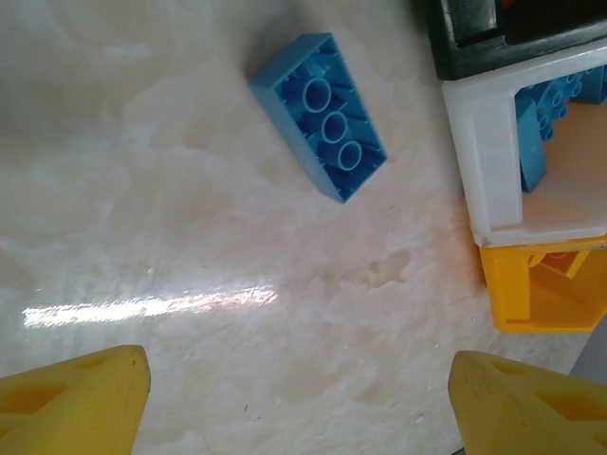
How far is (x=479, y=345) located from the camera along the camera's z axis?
0.384 metres

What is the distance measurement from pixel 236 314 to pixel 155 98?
110 millimetres

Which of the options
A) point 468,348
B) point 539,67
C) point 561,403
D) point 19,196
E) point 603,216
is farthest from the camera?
point 468,348

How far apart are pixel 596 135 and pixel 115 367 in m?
0.307

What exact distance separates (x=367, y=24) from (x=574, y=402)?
0.161 metres

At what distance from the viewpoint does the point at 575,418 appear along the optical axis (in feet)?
0.230

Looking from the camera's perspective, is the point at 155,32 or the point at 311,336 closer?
the point at 155,32

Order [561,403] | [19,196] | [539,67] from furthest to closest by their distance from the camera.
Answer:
[539,67]
[19,196]
[561,403]

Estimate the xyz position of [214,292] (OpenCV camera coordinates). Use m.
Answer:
(-0.040, 0.030, 0.180)

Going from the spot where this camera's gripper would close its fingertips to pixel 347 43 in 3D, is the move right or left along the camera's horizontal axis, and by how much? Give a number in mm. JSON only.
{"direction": "right", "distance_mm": 22}

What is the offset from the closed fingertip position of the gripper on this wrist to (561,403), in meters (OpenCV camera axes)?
(0.050, -0.001, -0.023)

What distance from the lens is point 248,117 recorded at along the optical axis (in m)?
0.155

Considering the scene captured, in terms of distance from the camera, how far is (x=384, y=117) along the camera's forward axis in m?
0.195

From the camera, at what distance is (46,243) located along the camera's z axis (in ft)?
0.434

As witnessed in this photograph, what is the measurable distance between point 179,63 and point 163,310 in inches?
4.11

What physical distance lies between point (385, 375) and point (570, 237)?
0.167m

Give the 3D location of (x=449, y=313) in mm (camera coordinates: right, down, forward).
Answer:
(130, 71, 319)

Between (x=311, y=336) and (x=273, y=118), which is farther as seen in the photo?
(x=311, y=336)

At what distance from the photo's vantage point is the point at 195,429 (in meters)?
0.209

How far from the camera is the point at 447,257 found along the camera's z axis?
28.2 centimetres

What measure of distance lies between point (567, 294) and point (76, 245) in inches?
13.90

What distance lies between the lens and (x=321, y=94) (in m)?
0.146

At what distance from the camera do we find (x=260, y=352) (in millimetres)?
212

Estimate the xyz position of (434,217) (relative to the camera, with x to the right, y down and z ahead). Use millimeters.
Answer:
(94, -9, 254)

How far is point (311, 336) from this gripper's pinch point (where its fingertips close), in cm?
14.2

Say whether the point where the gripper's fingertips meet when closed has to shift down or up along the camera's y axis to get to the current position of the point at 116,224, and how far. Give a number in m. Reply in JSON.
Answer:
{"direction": "up", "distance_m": 0.037}

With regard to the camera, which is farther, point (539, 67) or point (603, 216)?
point (603, 216)
